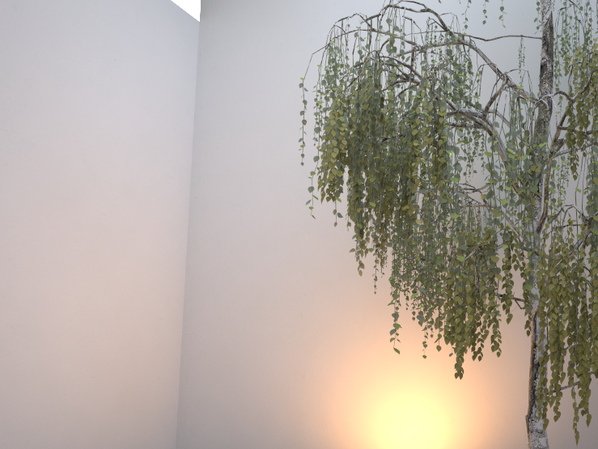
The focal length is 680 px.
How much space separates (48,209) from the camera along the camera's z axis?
3959 millimetres

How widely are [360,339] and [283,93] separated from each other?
5.51ft

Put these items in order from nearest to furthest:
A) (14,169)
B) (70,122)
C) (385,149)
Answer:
(385,149), (14,169), (70,122)

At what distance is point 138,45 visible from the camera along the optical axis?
15.1 feet

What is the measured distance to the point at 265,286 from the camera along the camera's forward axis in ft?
14.7

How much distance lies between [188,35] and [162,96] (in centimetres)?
53

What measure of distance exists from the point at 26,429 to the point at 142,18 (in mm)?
2403

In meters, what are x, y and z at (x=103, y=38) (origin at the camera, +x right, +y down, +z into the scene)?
(-1.02, -1.00, 4.39)

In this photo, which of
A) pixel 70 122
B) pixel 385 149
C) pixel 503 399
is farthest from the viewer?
pixel 70 122

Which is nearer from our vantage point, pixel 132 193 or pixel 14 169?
pixel 14 169

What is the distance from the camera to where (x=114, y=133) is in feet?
14.4

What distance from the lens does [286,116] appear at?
4.65 m

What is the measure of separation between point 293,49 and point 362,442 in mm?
2521

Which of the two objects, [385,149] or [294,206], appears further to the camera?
[294,206]

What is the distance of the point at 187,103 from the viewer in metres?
4.94

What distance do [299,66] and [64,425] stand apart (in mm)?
2437

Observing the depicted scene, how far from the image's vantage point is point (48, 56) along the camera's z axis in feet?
13.3

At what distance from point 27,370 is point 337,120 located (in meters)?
2.02

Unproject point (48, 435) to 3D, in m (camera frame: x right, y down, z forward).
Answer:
(-1.16, 1.05, 3.80)

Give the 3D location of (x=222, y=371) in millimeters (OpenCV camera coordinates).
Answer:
(-448, 909, 4489)

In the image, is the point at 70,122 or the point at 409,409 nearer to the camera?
the point at 409,409

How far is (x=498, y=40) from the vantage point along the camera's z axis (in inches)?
160

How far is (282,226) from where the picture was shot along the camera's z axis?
14.8 feet
